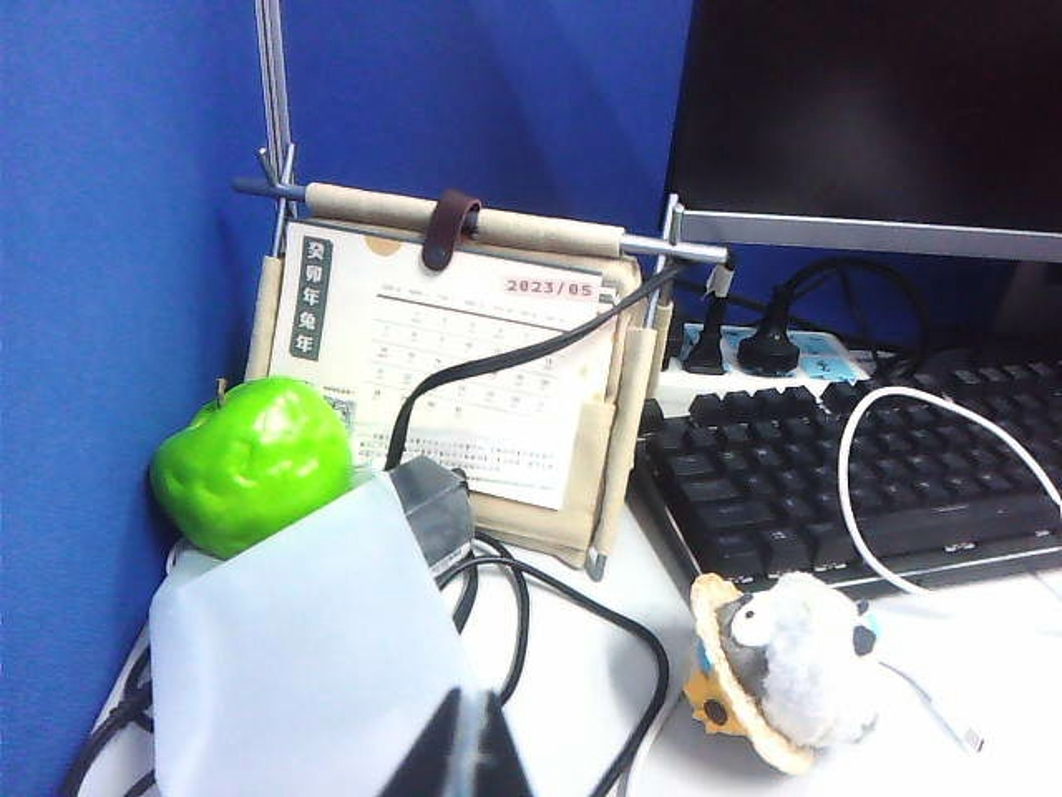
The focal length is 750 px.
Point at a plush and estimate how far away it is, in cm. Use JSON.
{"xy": [787, 671], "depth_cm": 25.4}
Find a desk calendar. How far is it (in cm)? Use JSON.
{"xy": [370, 322], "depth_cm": 37.0}
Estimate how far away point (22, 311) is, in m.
0.227
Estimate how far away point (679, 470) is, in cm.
38.1
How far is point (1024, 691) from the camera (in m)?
0.321
